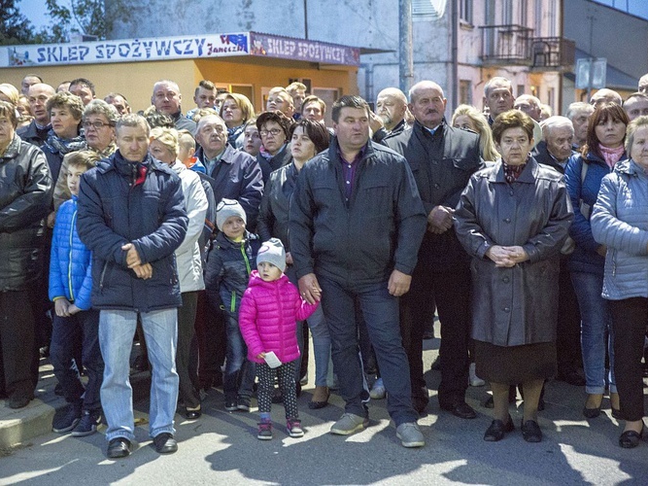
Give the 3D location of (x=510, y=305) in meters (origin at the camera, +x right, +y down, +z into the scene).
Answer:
(1.19, 0.40, 6.07)

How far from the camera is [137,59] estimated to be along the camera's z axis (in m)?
20.6

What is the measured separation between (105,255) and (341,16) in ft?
82.5

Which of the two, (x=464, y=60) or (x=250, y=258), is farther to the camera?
(x=464, y=60)

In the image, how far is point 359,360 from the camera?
658cm

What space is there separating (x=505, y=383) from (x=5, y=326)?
3522 millimetres

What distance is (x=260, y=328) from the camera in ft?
20.9

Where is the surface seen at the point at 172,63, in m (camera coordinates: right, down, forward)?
(-3.30, -3.91, 20.71)

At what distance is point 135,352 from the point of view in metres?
8.39

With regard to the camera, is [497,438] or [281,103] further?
[281,103]

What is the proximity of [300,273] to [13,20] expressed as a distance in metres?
25.3

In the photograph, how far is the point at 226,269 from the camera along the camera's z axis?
7.03m

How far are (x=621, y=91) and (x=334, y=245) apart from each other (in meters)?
41.3

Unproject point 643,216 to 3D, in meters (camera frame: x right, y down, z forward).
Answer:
(2.00, -0.17, 5.99)

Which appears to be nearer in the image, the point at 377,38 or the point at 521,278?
the point at 521,278

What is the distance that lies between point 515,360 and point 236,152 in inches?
113

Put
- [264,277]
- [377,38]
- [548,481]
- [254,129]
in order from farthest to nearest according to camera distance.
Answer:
[377,38] → [254,129] → [264,277] → [548,481]

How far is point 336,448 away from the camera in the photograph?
19.9 ft

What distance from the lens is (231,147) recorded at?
7702 millimetres

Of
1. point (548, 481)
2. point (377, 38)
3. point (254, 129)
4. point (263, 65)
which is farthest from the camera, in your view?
point (377, 38)

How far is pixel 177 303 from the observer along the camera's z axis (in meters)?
6.13

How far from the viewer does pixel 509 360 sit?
6.16m

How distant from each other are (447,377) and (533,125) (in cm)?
191
